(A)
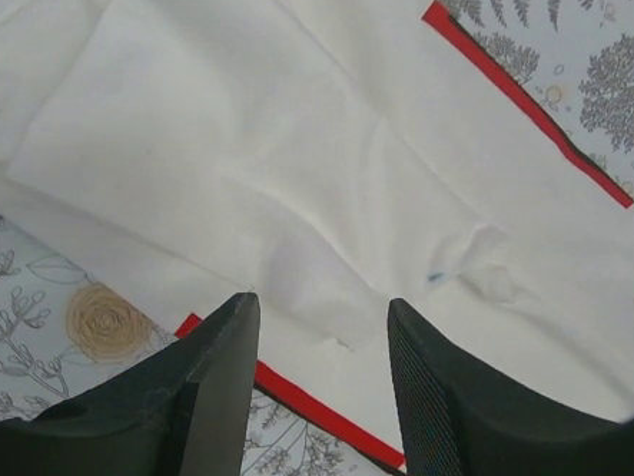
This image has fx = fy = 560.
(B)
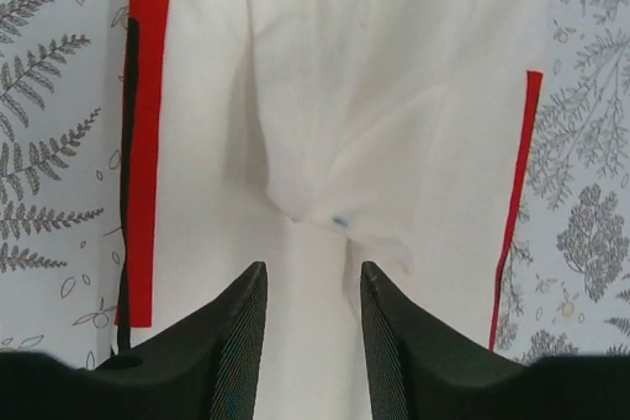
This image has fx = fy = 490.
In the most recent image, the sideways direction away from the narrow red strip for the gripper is right.
